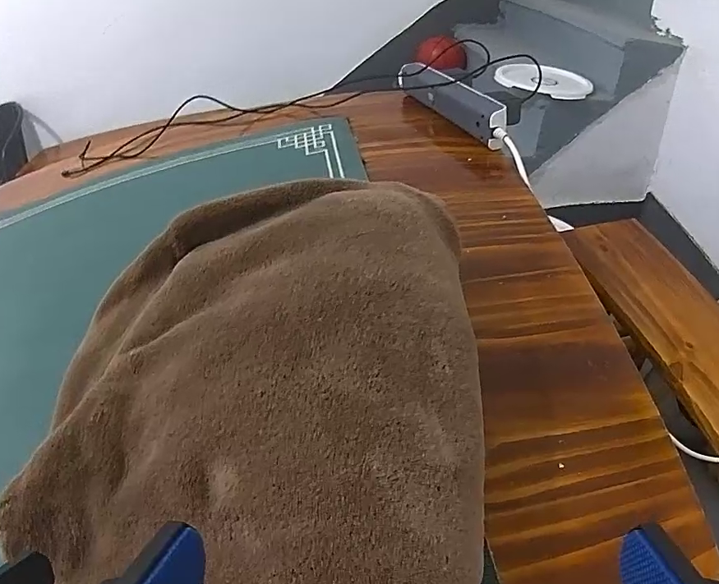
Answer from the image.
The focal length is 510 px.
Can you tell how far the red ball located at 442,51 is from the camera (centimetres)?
191.2 centimeters

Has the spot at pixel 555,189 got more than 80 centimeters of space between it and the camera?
Yes

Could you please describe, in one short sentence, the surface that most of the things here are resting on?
They are resting on a glossy wooden tabletop that is partly covered by a green mat.

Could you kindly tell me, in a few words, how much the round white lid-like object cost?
Sorry, the photo can't show that.

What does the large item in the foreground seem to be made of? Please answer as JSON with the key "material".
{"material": "soft, fleecy fabric"}

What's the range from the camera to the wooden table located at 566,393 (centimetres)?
30.1 centimeters

